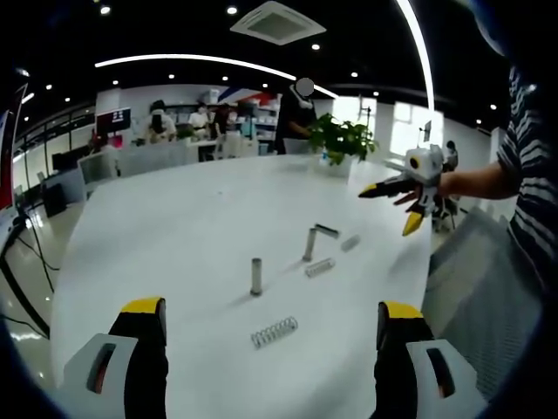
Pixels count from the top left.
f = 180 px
Relative to the camera, pixel (339, 187) sits at a depth of 28.4 inches.
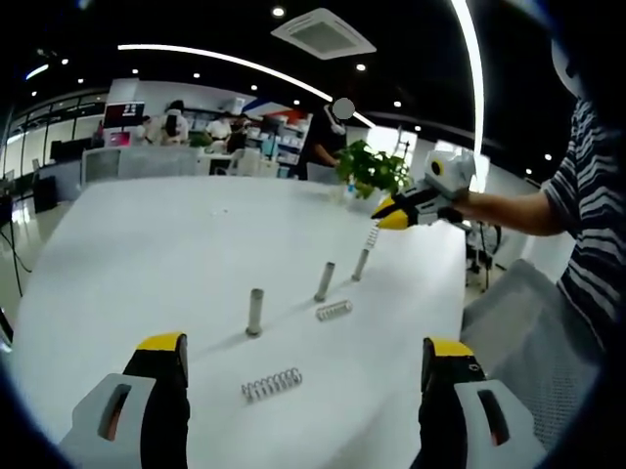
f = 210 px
Relative to the camera, pixel (239, 245) sits at a depth of 14.6 inches.
